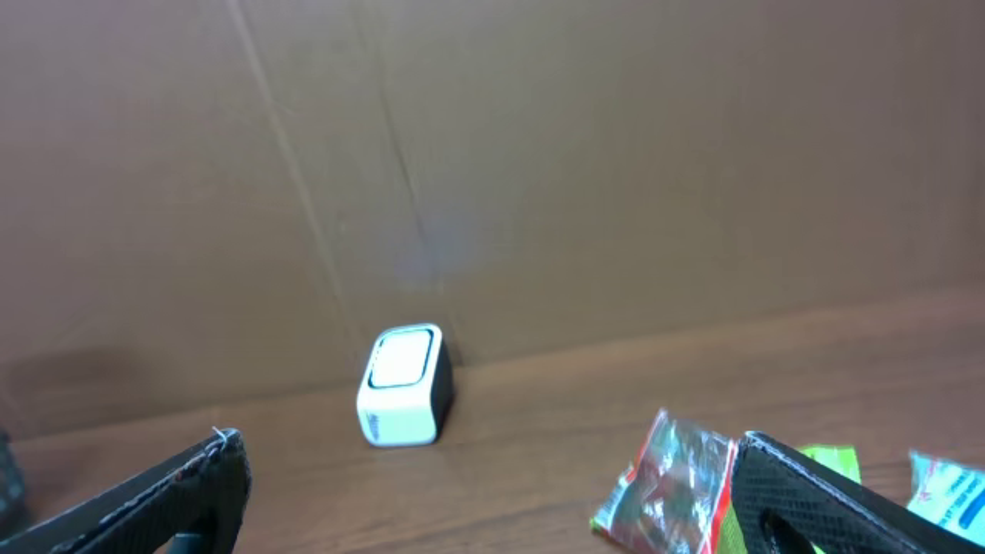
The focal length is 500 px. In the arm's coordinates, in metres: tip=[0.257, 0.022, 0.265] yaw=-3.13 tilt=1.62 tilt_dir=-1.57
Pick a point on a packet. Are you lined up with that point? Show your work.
Packet: pixel (948, 483)
Where the gripper would land, going straight down: below the image
Gap right in the image ≈ 0.236 m
Gap up in the image ≈ 0.168 m
Image right, in the arm's axes = (cos(yaw), sin(yaw)) = (cos(-3.13), sin(-3.13)) = (-1.000, -0.012)
Image up, in the arm's axes = (-sin(yaw), cos(yaw)) = (0.012, -1.000)
Move = gap right × image right + gap up × image up = 0.236 × (-1.000, -0.012) + 0.168 × (0.012, -1.000) = (-0.234, -0.171) m
Goal = tip + move = (0.257, 0.022) + (-0.234, -0.171) = (0.023, -0.149) m
Distance to move = √((-0.234)² + (-0.171)²) = 0.290 m
Lined up (within 0.02 m)? 0.290 ≥ 0.02, so no
